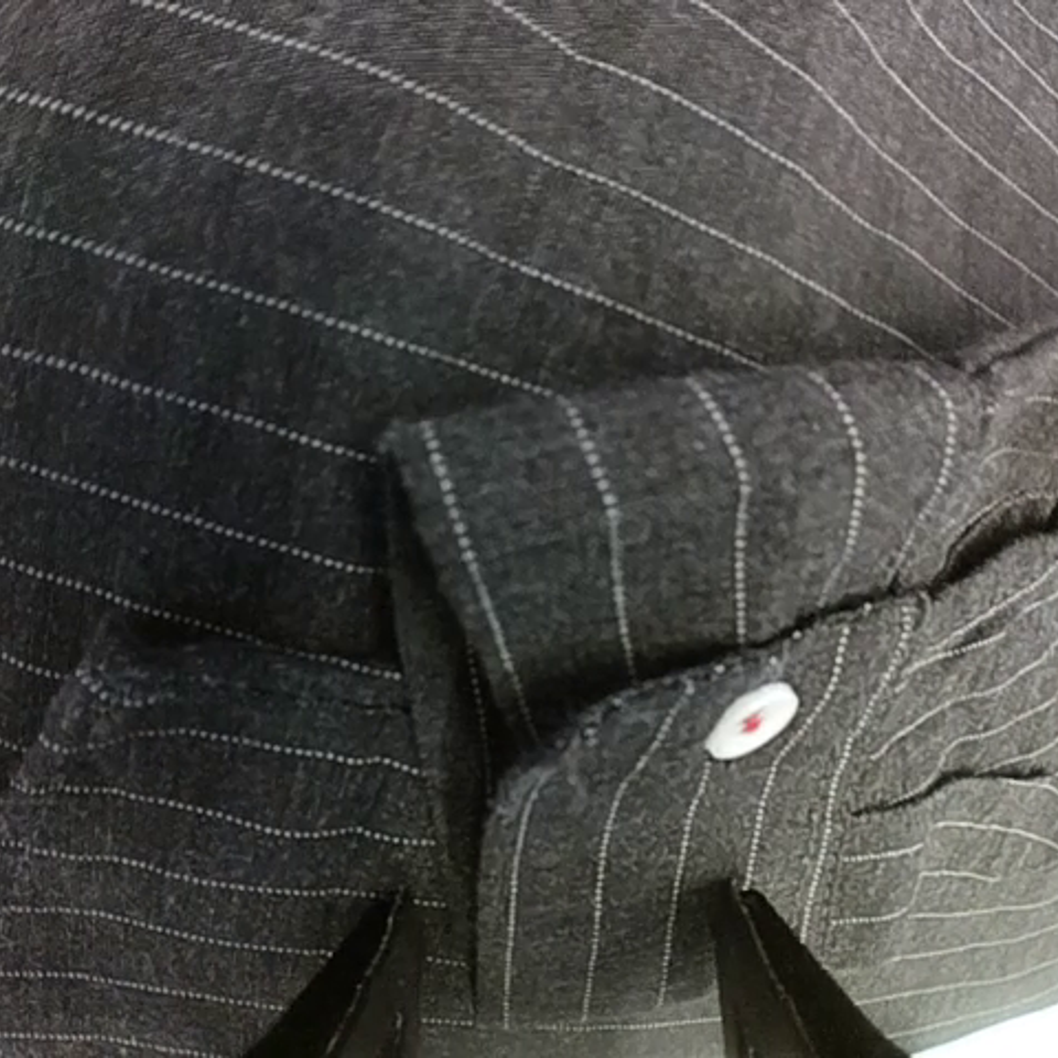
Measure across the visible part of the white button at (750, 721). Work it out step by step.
Actual size: about 1.2 cm
Opposite edges: (707, 751), (793, 693)
Apparent size = sqrt((793 - 707)^2 + (751 - 693)^2) = 104 px
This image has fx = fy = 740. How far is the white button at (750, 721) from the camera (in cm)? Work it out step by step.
Depth = focal length * actual size / apparent size = 740 * 1.2 / 104 = 8.5 cm
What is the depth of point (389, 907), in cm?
8.6
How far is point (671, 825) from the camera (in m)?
0.086
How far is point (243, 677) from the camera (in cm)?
7.5
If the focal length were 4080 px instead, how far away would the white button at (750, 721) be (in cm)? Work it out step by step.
Depth = focal length * actual size / apparent size = 4080 * 1.2 / 104 = 47.1 cm
